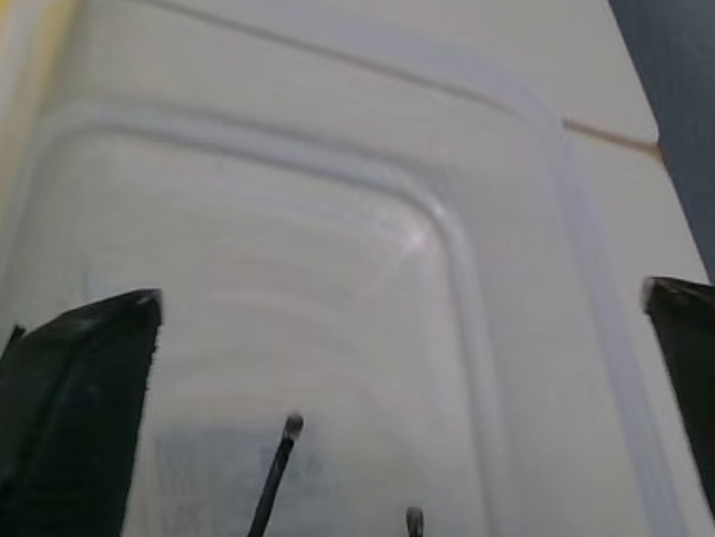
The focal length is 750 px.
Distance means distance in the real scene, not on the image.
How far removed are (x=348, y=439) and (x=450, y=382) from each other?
0.04 metres

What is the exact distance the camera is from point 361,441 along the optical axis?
0.667 feet

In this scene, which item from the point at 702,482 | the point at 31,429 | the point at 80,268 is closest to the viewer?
the point at 31,429

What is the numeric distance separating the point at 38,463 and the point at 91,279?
13.0cm

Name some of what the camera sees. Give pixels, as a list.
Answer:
- clear tray (304,156)

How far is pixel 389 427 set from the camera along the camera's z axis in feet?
0.69

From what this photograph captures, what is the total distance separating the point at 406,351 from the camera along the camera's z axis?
224 millimetres

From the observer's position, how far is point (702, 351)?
0.299 feet

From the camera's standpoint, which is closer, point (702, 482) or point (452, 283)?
point (702, 482)

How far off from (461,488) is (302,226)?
0.09m

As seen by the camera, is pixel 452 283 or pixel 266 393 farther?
pixel 452 283

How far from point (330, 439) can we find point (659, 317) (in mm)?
115

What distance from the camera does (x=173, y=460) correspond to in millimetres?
178

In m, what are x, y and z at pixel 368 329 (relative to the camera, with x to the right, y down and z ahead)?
(0.004, 0.018, 0.222)

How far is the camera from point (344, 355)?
0.21 m

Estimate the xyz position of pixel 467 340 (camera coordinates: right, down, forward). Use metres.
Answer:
(0.034, 0.022, 0.234)

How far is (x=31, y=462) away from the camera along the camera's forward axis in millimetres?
63

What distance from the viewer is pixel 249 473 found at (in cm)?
18.5
